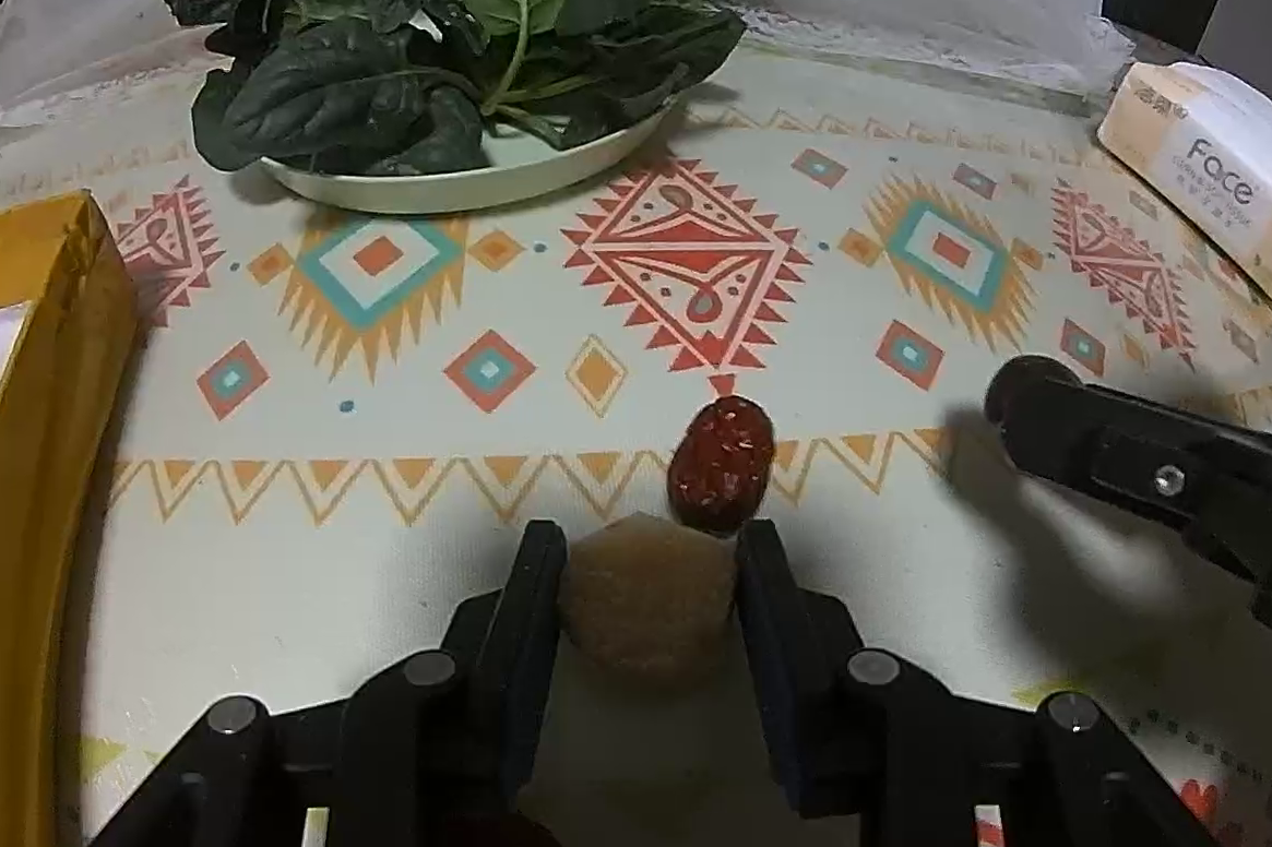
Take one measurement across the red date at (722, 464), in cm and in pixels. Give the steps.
Physical size ≈ 2.0 cm
Endpoints: (676, 449), (769, 480)
Apparent size = √((769 - 676)² + (480 - 449)²) = 98 px
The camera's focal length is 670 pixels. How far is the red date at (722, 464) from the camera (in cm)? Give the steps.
Distance = focal length · physical size / apparent size = 670 · 2.0 / 98 = 13.7 cm
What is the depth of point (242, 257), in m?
0.18
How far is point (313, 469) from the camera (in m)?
0.14
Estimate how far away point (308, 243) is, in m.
0.19
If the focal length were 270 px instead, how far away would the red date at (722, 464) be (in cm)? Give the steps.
Distance = focal length · physical size / apparent size = 270 · 2.0 / 98 = 5.5 cm
